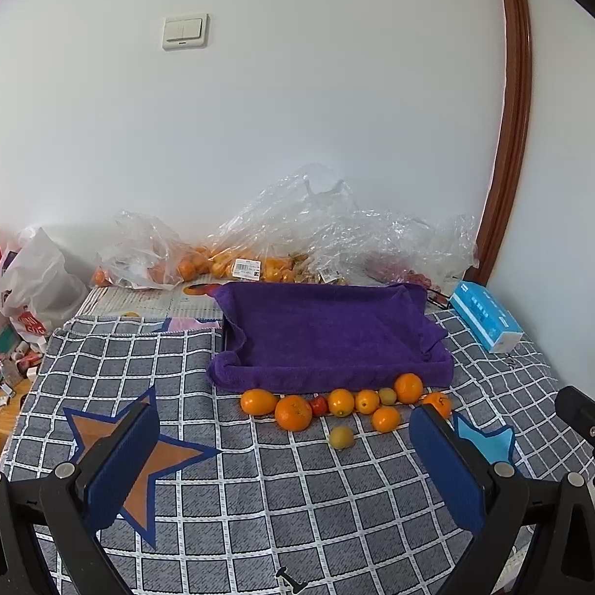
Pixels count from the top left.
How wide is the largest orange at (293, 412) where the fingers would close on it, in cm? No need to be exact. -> Best guess: 4 centimeters.
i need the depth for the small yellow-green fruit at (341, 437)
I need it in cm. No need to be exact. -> That's 30 centimeters.
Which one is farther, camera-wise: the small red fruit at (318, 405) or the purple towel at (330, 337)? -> The farther one is the purple towel.
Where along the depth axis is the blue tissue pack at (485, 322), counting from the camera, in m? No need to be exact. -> Maybe 0.46 meters.
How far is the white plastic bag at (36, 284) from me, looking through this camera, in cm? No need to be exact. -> I'd estimate 44 centimeters.
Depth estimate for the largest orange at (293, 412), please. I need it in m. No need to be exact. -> Around 0.31 meters.
